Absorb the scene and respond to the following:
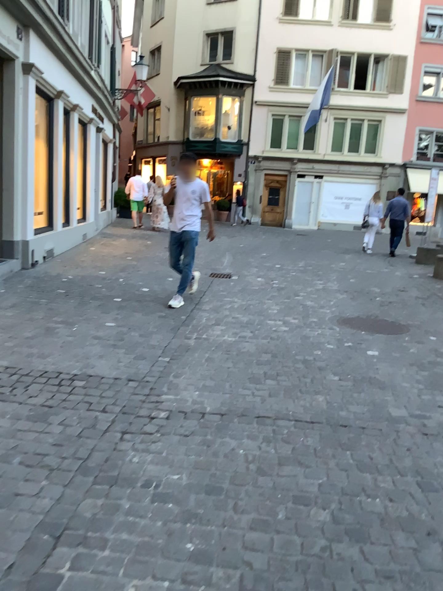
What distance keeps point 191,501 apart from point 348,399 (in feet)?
4.96

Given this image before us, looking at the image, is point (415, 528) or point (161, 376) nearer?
point (415, 528)

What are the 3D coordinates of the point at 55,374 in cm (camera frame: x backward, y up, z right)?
(-339, -59, -114)

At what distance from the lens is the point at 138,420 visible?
2.83 m

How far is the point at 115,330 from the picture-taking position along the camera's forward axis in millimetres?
4504

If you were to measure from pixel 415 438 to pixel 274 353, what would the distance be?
1.55 metres

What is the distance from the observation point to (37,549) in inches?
70.1

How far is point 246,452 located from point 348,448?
55cm

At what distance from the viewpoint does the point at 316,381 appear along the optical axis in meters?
3.55

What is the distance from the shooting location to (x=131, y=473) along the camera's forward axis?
2291mm

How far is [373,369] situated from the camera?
3.85 m

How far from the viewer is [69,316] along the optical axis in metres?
4.77

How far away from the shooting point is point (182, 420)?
286 centimetres

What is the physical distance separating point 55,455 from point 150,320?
254 centimetres

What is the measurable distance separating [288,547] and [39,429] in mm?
1469

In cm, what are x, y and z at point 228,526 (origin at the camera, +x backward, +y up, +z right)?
(-195, -94, 3)

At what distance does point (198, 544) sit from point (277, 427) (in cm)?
106

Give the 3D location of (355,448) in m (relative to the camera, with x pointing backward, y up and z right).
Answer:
(-2.61, -0.84, 0.72)

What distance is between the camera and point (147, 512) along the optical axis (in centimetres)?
202
